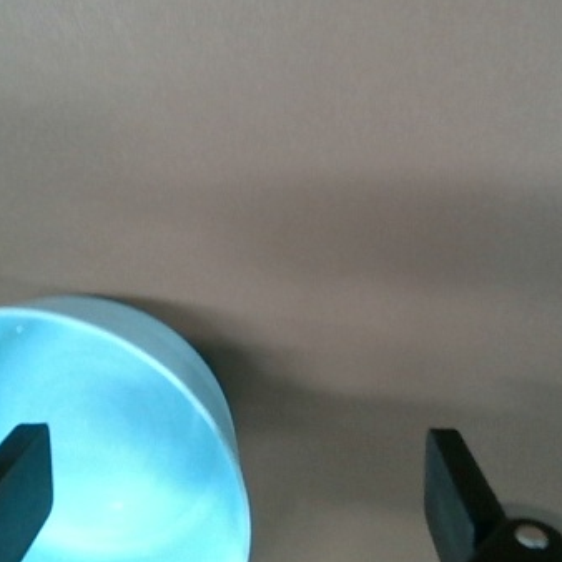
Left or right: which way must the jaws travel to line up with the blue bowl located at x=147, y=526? left
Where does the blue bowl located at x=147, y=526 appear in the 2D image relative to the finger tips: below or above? below
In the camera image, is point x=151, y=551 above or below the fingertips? below
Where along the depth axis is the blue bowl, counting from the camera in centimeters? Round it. approximately 21 centimetres
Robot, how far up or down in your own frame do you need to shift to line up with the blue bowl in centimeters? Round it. down 5 centimetres
